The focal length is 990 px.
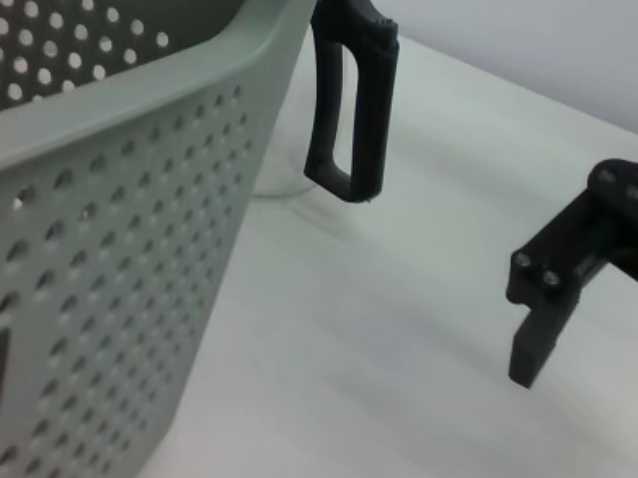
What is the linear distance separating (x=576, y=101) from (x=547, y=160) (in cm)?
17.7

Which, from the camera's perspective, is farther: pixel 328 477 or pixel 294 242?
pixel 294 242

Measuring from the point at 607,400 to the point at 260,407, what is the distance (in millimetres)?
166

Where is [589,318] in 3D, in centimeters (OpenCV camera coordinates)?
(13.6, 4.0, 50.2)

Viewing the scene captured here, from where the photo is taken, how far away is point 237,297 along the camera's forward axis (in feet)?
1.383

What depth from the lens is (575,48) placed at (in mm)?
834

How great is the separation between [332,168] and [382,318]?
0.089m

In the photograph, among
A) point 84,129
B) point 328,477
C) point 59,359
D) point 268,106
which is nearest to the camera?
point 84,129

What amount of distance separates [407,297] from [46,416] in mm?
278

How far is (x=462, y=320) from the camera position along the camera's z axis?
0.460 m

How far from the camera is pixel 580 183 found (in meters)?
0.675

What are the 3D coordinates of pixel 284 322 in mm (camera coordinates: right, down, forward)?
(-14, 35, 416)

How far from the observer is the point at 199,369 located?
37.1 centimetres

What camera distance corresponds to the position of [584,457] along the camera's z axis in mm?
394

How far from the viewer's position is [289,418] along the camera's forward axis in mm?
360

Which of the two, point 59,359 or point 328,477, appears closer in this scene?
point 59,359

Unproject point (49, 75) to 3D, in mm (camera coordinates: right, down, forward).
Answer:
(-91, -56, 338)

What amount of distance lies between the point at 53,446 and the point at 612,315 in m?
0.361

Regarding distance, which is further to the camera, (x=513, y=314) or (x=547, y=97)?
(x=547, y=97)

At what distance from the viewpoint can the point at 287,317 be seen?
0.419m

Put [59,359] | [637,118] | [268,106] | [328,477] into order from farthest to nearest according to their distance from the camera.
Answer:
[637,118] > [328,477] > [268,106] > [59,359]

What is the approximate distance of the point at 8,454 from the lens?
19.8cm

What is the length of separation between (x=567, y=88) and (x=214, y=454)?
1.991ft
